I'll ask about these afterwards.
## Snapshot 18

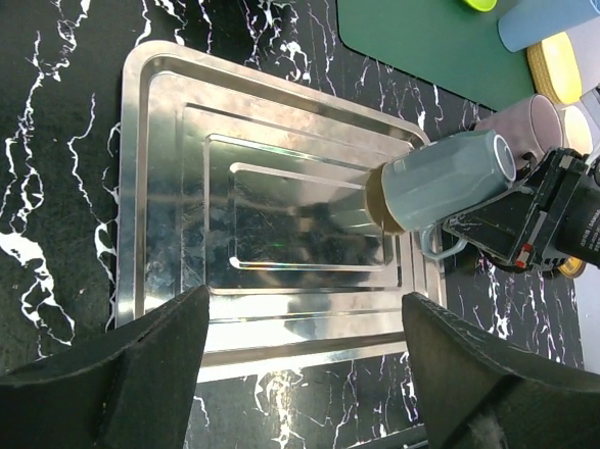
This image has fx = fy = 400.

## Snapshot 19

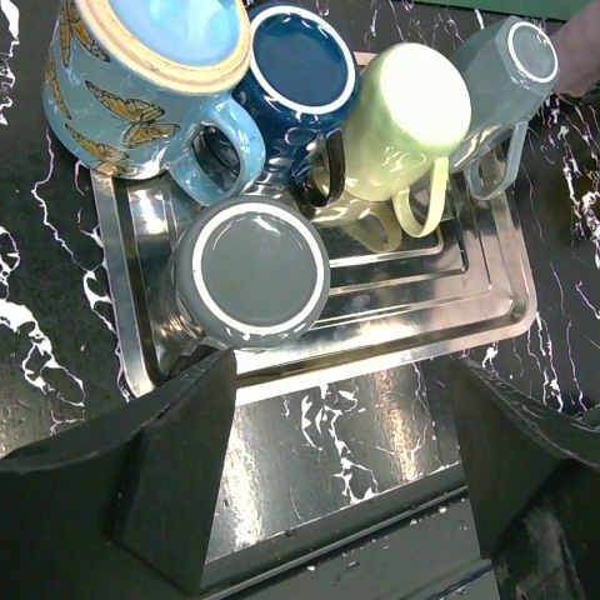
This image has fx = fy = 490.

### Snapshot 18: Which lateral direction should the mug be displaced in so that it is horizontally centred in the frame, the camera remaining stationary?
Left.

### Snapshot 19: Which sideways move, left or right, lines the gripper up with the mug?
Left.

